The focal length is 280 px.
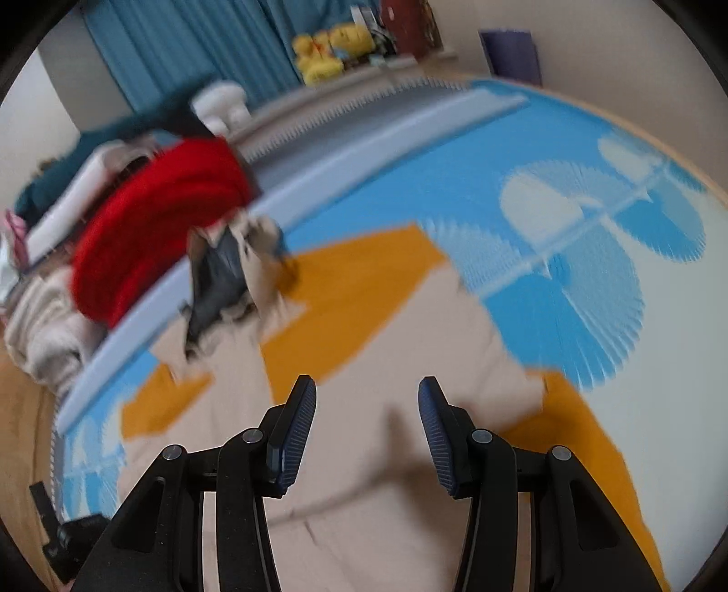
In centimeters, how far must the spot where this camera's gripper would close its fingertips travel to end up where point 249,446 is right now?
6.8

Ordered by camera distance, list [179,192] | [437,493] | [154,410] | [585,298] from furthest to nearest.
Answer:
[179,192]
[154,410]
[585,298]
[437,493]

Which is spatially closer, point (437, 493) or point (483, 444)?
point (483, 444)

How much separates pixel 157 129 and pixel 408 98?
2.649 feet

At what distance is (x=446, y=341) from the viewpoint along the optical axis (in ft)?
0.826

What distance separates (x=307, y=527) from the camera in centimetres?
19.2

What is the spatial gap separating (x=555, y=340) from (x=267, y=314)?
0.335 metres

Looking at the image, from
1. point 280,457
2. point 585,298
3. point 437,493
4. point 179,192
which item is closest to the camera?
point 280,457

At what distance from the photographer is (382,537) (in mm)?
171

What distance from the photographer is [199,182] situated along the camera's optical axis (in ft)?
1.551

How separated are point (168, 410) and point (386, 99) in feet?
3.623

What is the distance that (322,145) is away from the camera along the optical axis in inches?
28.16

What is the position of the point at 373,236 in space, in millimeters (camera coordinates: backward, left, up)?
(-382, -11, 99)

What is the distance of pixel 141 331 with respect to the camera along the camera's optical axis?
0.473 meters

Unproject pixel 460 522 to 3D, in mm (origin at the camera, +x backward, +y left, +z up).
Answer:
(-162, -73, -166)

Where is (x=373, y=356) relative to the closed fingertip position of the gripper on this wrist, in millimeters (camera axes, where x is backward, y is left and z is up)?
(-142, -6, -11)

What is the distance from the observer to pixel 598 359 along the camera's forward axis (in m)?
0.196

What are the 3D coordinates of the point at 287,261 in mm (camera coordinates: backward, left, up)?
(-405, 117, 70)

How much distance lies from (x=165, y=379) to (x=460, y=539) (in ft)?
1.493

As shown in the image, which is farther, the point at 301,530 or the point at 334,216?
the point at 334,216

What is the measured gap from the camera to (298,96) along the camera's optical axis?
790mm

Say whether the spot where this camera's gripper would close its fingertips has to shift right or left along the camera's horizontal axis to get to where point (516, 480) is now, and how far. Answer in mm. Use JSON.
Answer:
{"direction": "right", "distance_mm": 39}

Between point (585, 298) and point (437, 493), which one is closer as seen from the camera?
point (437, 493)

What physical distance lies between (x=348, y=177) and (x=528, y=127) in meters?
0.421

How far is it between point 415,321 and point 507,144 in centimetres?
43.4

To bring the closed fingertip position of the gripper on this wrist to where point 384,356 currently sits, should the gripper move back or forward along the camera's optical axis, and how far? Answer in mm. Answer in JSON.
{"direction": "forward", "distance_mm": 139}

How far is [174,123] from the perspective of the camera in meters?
0.502
